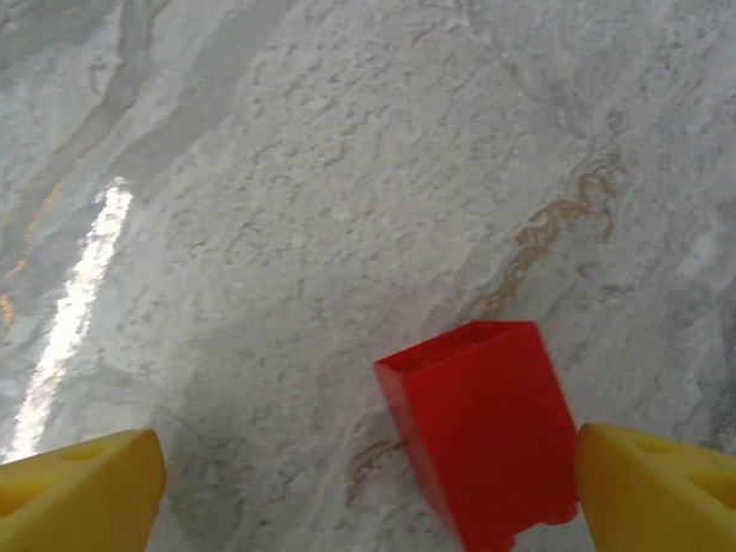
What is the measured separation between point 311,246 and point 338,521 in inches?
2.77

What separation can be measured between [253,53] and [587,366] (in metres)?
0.13

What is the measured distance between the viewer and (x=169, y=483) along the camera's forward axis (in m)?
0.11

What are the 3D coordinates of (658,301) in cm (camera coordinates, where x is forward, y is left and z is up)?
(14.1, -8.7, -0.8)

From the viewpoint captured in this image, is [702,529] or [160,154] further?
[160,154]

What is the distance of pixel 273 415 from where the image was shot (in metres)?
0.12

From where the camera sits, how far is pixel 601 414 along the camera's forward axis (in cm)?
13.5

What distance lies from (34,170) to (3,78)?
2.5cm

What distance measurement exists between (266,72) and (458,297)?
3.17 inches

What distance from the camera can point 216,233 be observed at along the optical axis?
121 mm

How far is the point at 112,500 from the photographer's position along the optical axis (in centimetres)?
7.7

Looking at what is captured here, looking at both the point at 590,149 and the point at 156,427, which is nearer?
the point at 156,427

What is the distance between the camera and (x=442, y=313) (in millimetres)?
129

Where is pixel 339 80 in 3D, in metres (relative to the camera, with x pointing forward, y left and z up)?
(0.130, 0.008, 0.054)

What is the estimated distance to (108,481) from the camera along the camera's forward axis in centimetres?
7.6

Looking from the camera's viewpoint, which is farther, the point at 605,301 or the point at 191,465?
the point at 605,301

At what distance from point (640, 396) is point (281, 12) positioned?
14.9 cm

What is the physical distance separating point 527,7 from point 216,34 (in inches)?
3.63

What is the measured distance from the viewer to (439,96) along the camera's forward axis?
13.5cm

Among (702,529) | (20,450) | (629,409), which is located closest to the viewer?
(702,529)

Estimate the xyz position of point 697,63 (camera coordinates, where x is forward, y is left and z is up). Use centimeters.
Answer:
(15.1, -10.6, 6.9)

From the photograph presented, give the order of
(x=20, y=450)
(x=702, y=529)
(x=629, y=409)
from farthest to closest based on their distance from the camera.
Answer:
(x=629, y=409) > (x=20, y=450) > (x=702, y=529)

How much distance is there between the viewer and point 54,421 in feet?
0.36
